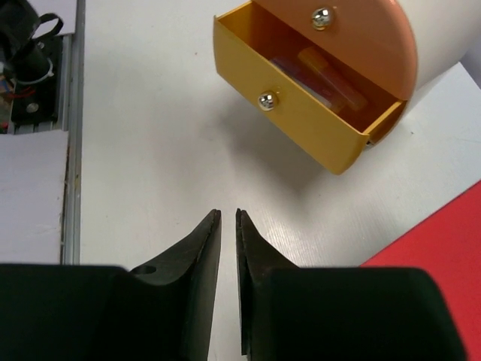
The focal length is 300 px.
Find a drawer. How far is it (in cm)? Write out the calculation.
Position in the image: (249, 35)
Endpoints: (213, 34), (375, 141)
Apparent span = √((375 - 213)² + (141 - 34)²) = 194 px
Actual span ≈ 22.5 cm
Depth = focal length × actual span / apparent span = 300 × 22.5 / 194 = 34.8 cm
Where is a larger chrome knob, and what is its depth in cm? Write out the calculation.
Position in the image: (323, 16)
Endpoints: (312, 18), (334, 18)
Apparent span = 334 - 312 = 22 px
Actual span ≈ 2.1 cm
Depth = focal length × actual span / apparent span = 300 × 2.1 / 22 = 28.6 cm
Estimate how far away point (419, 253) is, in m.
0.137
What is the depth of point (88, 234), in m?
0.403
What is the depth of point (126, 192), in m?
0.431
